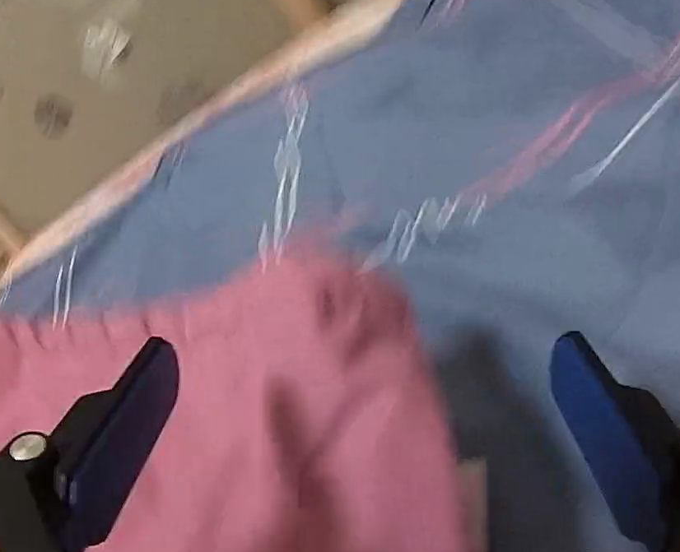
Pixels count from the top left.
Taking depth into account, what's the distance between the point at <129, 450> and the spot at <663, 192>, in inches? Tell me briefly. Approximately 10.0 inches.
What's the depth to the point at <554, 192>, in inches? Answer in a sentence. The depth is 10.5 inches.
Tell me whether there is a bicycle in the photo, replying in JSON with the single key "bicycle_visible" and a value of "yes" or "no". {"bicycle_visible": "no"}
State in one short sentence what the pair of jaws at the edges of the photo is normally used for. They are normally used for gripping and picking up objects.
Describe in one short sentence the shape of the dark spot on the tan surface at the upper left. The dark spot is roughly round.
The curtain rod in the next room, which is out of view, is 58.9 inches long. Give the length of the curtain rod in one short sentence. The curtain rod is 58.9 inches long.
